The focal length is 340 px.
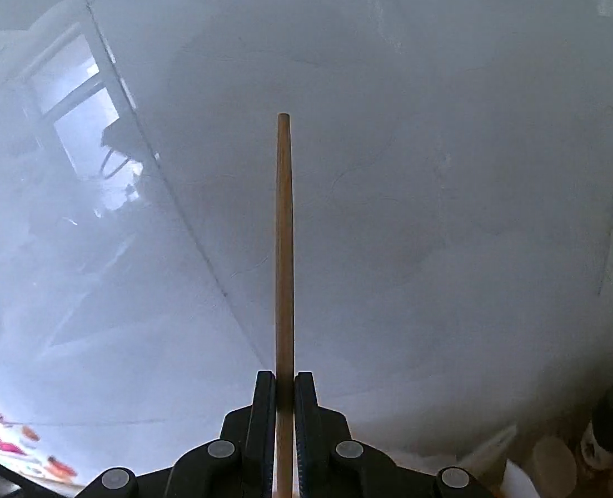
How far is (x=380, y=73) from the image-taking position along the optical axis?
0.15m

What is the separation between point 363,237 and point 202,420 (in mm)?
223

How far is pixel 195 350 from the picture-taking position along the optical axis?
0.24 metres

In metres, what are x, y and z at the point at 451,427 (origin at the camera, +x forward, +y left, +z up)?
(0.278, -0.144, -0.167)

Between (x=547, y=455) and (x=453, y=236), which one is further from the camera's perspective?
(x=547, y=455)

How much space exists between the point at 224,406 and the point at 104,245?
0.544 feet

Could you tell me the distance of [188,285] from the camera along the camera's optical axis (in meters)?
0.21

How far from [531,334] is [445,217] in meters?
0.14

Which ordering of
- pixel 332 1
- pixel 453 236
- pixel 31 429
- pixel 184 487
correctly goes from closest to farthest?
pixel 184 487
pixel 332 1
pixel 453 236
pixel 31 429

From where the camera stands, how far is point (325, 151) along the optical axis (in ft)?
0.57

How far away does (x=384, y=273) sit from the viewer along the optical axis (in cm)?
20.6

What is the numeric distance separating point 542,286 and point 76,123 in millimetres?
332

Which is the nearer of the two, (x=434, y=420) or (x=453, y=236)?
(x=453, y=236)

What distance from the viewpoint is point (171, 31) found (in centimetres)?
14.4

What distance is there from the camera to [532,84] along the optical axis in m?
0.15

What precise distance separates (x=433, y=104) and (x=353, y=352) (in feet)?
0.56

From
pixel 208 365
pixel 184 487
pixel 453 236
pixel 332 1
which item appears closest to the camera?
pixel 184 487

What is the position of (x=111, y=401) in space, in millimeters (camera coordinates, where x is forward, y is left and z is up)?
(273, 192, -145)

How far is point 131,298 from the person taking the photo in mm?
218

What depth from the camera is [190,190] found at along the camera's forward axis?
184 mm

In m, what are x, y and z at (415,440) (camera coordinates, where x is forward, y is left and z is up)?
(0.285, -0.111, -0.182)

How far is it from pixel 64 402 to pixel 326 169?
1.197 ft

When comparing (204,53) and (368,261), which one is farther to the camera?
(368,261)
